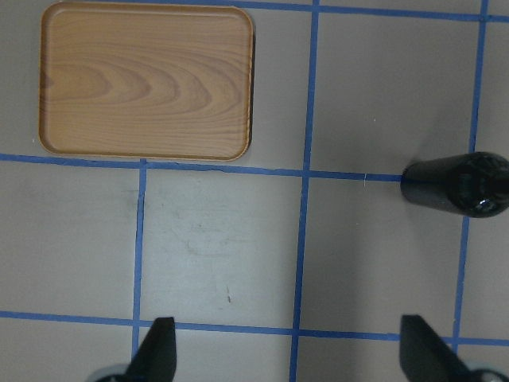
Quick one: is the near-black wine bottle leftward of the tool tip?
no
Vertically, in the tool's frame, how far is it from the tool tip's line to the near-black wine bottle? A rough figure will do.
0.04 m up
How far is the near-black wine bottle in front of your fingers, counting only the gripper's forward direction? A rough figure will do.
0.22 m
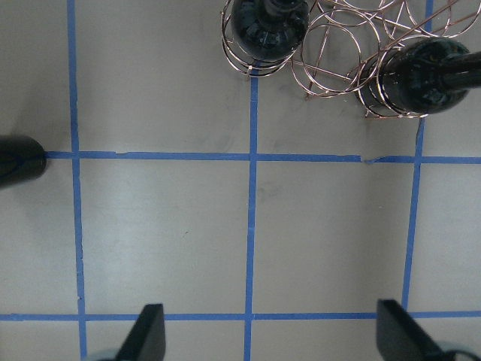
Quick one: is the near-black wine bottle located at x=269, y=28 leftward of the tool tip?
no
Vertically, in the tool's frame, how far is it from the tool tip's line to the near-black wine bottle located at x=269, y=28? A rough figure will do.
0.17 m up
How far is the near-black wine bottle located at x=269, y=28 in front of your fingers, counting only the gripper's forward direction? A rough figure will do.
0.15 m
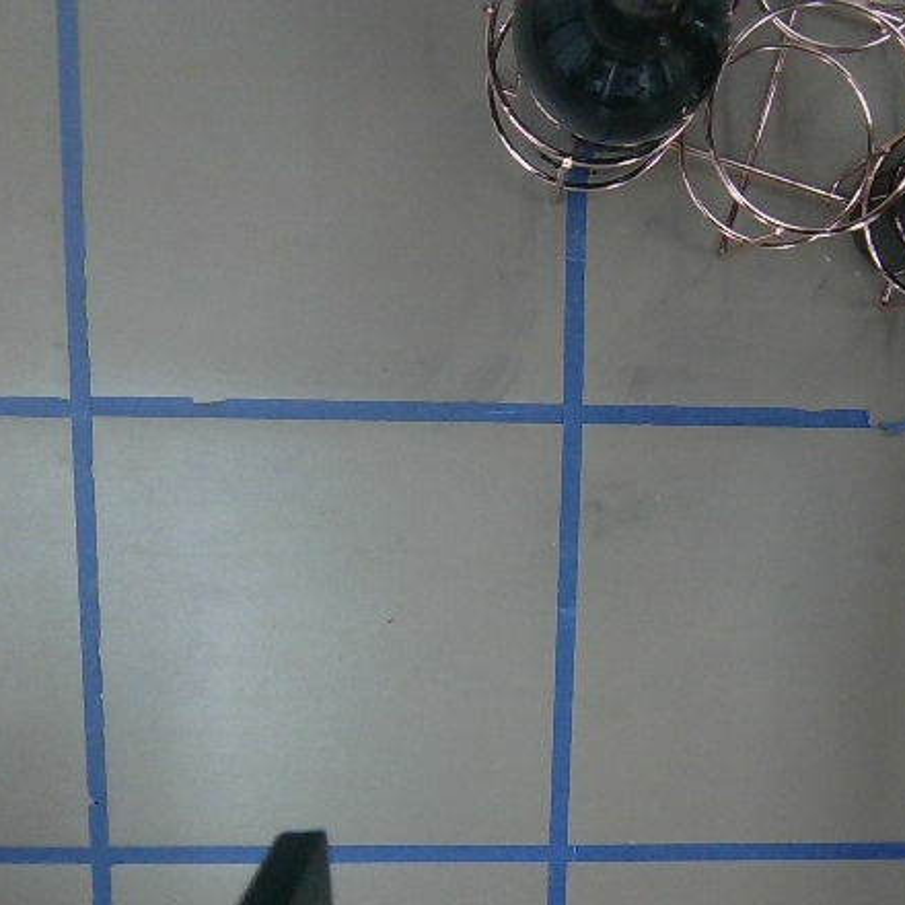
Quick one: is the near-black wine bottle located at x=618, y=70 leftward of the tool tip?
no
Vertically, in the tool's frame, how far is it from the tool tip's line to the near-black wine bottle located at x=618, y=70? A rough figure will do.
0.18 m up
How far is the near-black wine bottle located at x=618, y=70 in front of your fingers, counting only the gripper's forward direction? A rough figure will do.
0.15 m
